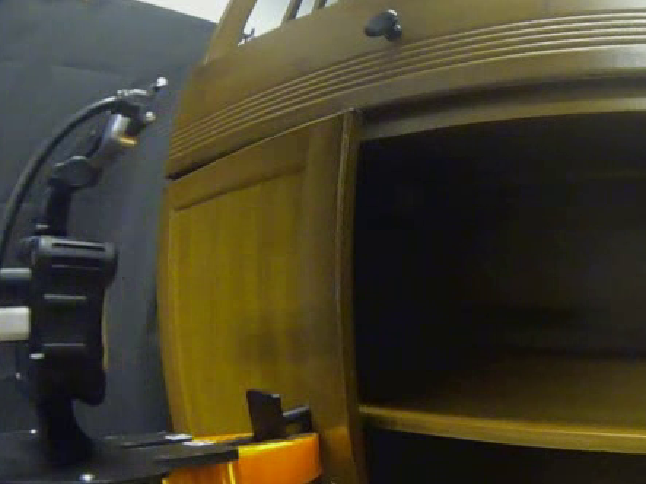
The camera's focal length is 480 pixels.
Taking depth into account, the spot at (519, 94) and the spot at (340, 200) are 128mm apart.
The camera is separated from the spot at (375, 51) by 323mm.
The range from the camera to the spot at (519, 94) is 254mm.
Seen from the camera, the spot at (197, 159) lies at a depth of 446mm.
